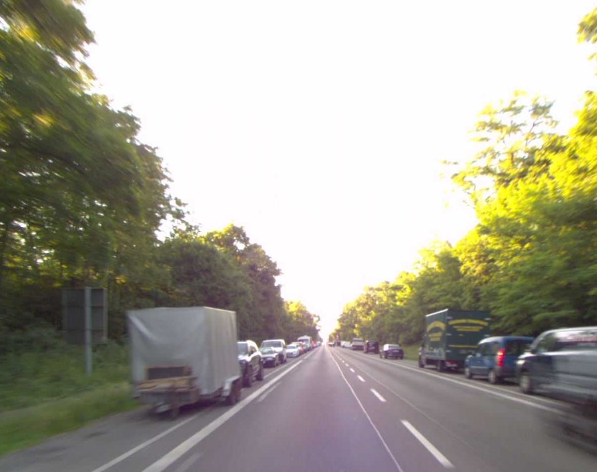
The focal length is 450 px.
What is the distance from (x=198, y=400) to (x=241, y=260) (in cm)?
5442

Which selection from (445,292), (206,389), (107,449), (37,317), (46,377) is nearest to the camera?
(107,449)

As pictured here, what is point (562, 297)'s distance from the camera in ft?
75.1

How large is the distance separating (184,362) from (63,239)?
6611 millimetres

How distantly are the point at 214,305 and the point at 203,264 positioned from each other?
3425 mm

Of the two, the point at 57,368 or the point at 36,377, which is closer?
the point at 36,377

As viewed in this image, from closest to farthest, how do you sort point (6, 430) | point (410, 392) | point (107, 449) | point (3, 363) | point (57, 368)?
point (107, 449) → point (6, 430) → point (410, 392) → point (57, 368) → point (3, 363)

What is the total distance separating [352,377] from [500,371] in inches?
258

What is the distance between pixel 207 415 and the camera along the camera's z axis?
10.3 m

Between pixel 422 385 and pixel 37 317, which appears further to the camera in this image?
pixel 37 317

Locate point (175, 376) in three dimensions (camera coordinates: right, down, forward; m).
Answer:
(-2.70, 3.08, 9.76)

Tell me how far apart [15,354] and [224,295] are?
1910cm

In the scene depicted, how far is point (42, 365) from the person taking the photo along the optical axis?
18.0 m

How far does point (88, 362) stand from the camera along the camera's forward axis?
62.6 ft

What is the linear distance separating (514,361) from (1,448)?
49.0 ft

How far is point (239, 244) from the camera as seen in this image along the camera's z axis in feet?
207

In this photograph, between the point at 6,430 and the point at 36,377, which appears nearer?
the point at 6,430

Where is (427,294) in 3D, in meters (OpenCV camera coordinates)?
(13.55, 6.03, 46.22)

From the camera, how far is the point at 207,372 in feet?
32.0

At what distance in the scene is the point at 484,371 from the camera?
53.4ft

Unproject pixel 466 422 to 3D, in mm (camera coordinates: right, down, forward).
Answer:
(3409, 3687, 8373)

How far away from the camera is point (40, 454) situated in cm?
707

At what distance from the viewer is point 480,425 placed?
8048 millimetres
